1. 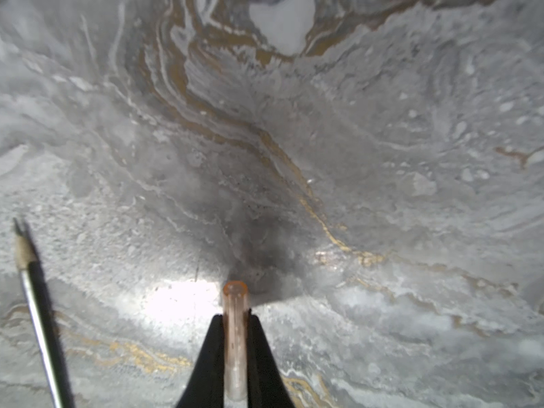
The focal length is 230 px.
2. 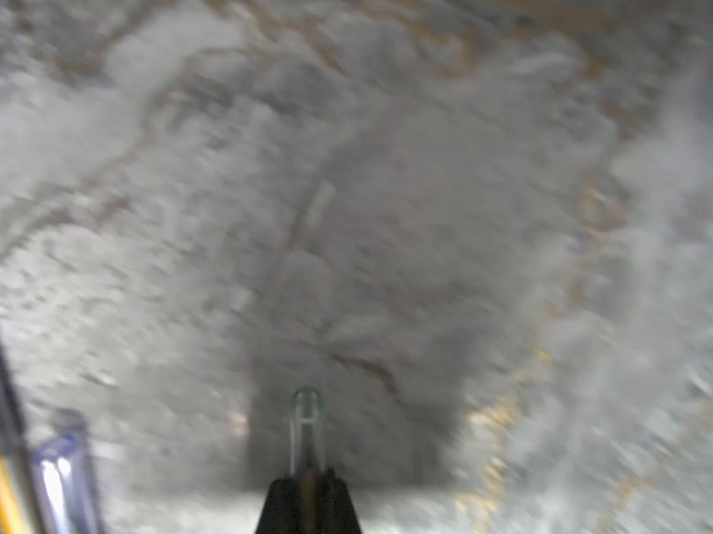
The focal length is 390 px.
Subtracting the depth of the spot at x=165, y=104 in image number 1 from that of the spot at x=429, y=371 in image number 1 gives 1.8 inches.
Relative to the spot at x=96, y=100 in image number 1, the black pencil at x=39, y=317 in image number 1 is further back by 0.8 inches.
